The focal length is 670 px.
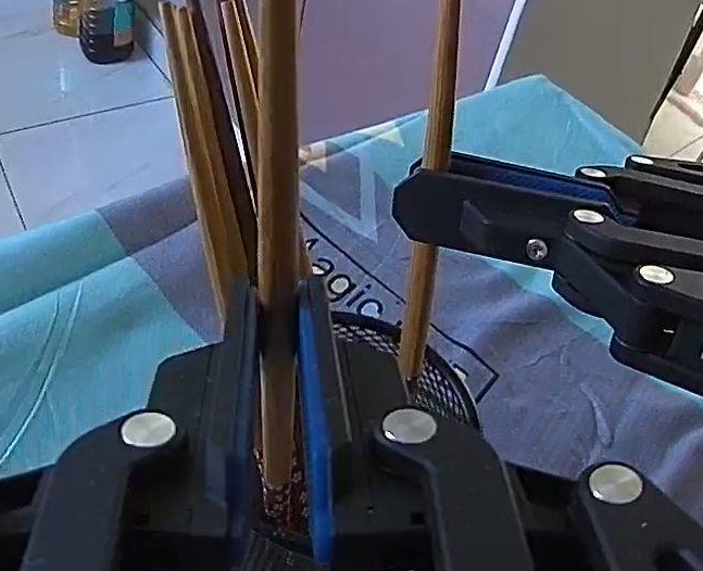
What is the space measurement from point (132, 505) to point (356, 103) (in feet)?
3.404

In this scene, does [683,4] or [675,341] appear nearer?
[675,341]

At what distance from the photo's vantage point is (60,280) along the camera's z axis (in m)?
0.332

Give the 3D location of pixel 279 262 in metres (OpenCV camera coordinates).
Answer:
(-0.012, -0.004, 0.116)

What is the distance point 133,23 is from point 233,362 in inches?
71.57

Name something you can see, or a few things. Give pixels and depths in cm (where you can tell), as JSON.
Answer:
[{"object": "black mesh holder", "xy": [446, 389]}, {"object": "upright wooden chopstick", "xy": [279, 79], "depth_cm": 10.8}]

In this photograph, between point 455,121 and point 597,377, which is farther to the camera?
point 455,121

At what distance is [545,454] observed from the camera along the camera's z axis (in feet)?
1.114

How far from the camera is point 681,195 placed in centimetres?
17.9

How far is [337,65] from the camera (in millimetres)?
1064

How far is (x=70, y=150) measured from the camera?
143.6 centimetres

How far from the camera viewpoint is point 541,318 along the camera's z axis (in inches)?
15.80

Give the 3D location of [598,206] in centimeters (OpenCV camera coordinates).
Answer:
(6.9, -1.9, 17.7)

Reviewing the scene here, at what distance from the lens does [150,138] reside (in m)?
1.534

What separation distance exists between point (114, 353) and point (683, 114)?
2.932 metres

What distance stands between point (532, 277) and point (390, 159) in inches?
5.27

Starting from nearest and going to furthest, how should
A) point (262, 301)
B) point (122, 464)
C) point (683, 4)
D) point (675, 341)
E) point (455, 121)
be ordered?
1. point (122, 464)
2. point (262, 301)
3. point (675, 341)
4. point (455, 121)
5. point (683, 4)

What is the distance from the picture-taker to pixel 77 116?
151.6 centimetres
